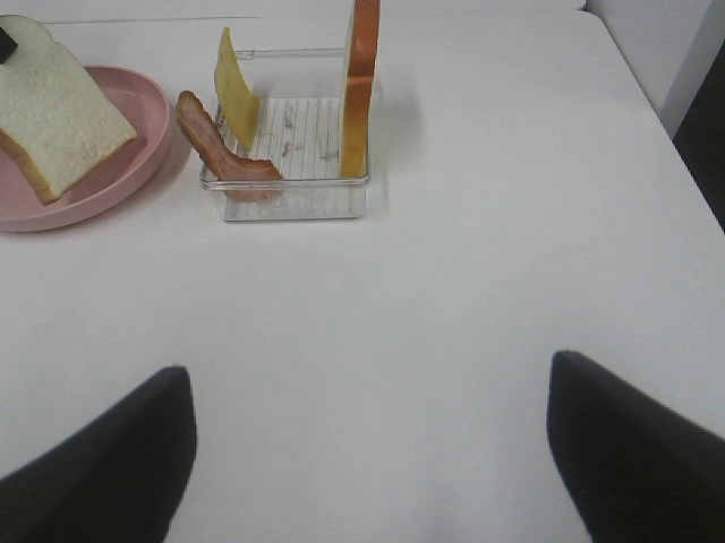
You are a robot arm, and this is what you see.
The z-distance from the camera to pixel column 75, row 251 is 46 cm.
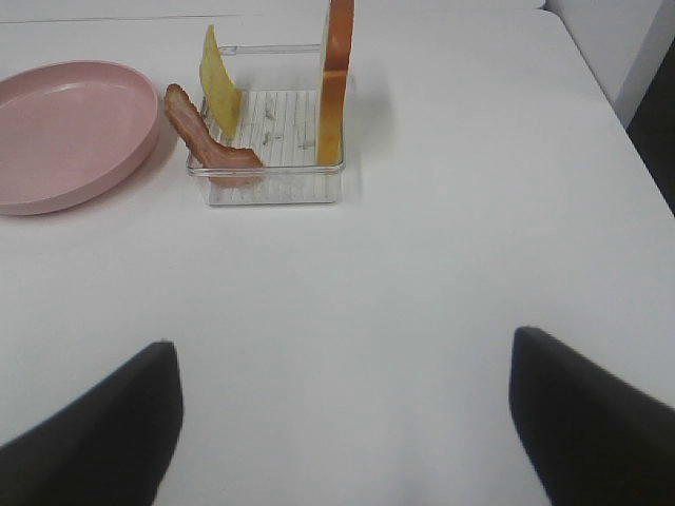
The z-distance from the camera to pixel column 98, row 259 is 44 cm.
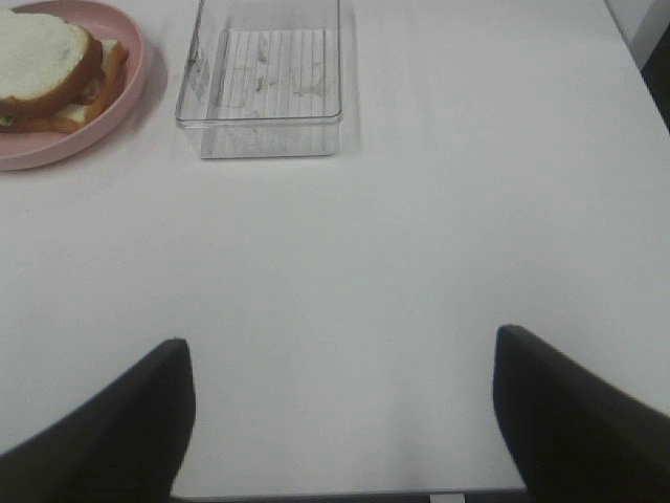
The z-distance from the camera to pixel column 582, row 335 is 36 cm.
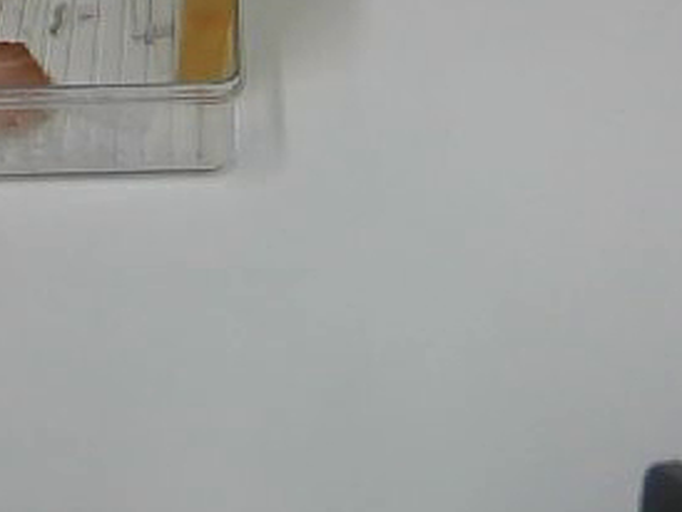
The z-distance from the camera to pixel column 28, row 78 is 47 cm.
